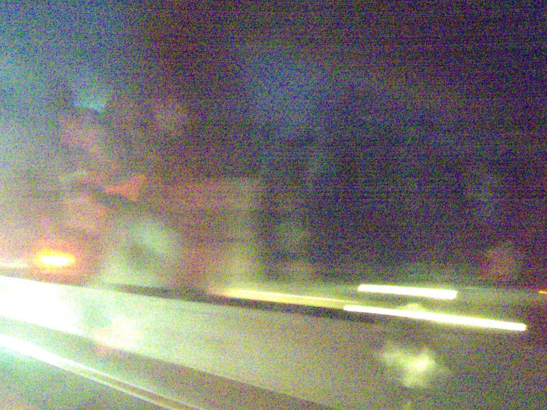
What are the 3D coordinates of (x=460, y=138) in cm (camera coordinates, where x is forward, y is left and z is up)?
(4149, -1540, 533)

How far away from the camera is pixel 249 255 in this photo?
5171 cm

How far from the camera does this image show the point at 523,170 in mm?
39513

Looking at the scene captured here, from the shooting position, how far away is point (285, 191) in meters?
51.3

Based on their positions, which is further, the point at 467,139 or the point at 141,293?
the point at 467,139

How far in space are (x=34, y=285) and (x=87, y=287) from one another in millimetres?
1195

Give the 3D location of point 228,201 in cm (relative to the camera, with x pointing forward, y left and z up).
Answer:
(624, 52, 3)

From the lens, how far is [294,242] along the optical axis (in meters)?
50.3

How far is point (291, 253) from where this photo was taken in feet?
160

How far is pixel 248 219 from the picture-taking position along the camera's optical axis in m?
55.4

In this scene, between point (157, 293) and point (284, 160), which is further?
point (284, 160)

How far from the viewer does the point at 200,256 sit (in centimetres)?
5638

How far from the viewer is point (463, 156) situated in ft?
137

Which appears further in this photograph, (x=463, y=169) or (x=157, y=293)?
(x=463, y=169)

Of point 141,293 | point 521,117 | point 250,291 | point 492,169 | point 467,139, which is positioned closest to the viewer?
point 141,293

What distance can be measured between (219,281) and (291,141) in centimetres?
4501

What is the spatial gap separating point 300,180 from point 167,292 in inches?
1907

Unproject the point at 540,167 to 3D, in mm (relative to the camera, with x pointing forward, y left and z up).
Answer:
(37769, -20331, 2805)

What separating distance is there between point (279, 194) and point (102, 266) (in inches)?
1031

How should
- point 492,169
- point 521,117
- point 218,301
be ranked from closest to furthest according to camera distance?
point 521,117
point 218,301
point 492,169

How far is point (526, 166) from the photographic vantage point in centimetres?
3920

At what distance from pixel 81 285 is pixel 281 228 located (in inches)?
1770

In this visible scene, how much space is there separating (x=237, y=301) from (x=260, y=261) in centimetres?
3155
